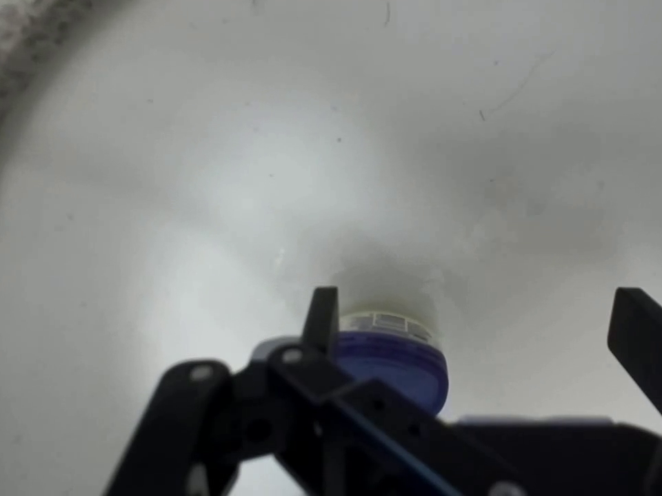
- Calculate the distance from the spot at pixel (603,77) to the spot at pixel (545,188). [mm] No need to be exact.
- 52 mm
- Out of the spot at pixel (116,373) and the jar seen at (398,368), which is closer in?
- the jar seen at (398,368)
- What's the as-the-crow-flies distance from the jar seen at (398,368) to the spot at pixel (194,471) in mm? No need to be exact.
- 127 mm
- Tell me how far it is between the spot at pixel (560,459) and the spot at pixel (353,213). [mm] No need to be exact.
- 164 mm
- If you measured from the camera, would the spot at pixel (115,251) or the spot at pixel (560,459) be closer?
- the spot at pixel (560,459)
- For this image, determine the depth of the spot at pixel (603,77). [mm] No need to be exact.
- 202 mm
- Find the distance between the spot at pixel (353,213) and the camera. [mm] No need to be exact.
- 237 mm
